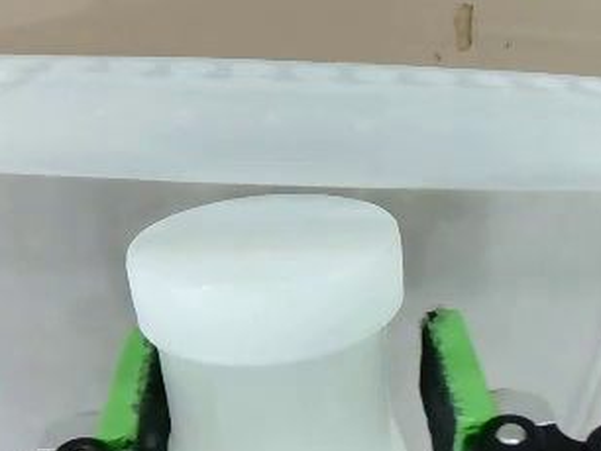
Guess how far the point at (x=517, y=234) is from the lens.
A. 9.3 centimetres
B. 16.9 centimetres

B.

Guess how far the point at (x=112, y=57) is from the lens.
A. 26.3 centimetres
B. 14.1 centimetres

B.

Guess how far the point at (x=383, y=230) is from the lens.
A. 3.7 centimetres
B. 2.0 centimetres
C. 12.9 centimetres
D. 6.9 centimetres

C.

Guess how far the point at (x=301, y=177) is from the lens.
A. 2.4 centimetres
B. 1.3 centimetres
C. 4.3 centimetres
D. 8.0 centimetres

D.

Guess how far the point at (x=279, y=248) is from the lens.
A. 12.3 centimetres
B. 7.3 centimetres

A.

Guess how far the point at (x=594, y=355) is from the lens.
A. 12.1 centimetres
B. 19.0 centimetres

B.

